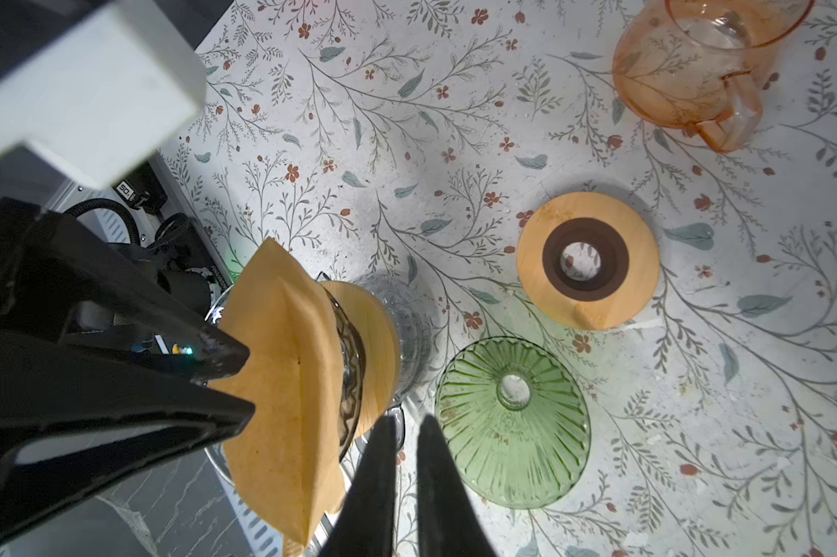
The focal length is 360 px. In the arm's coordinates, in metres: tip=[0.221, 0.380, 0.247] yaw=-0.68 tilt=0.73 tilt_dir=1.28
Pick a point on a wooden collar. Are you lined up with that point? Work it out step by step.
Wooden collar: at (381, 355)
Where the gripper would land, going straight down: (481, 355)
Offset right in the image ≈ -0.059 m
Offset up in the image ≈ 0.003 m
Image right, in the arm's axes = (cos(yaw), sin(yaw)) = (cos(-0.68), sin(-0.68)) = (0.778, -0.629)
Image up, in the arm's axes = (-sin(yaw), cos(yaw)) = (0.629, 0.778)
Move = offset right × image right + offset up × image up = -0.059 × (0.778, -0.629) + 0.003 × (0.629, 0.778) = (-0.044, 0.039) m
Target = tip + move = (0.221, 0.380) + (-0.044, 0.039) = (0.177, 0.419) m
Length of the move = √((-0.044)² + 0.039²) = 0.059 m
Lined up (within 0.02 m)? 0.059 ≥ 0.02, so no
